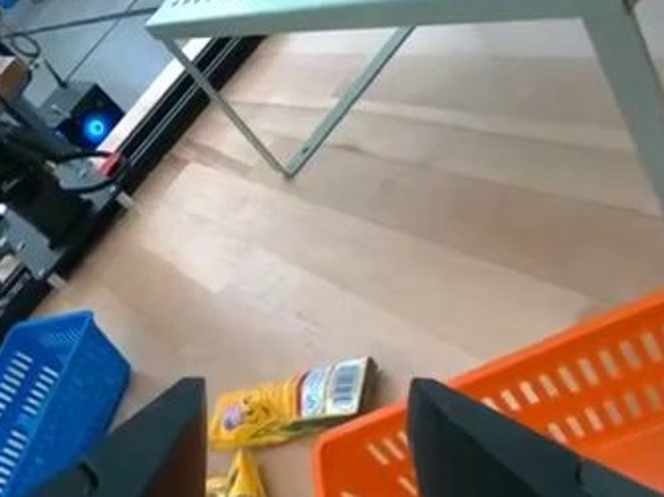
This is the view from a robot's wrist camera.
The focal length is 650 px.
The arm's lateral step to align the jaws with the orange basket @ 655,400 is 132 millimeters to the right.
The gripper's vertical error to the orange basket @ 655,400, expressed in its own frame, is 60 millimeters down.
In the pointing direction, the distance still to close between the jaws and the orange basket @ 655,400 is 105 millimeters.
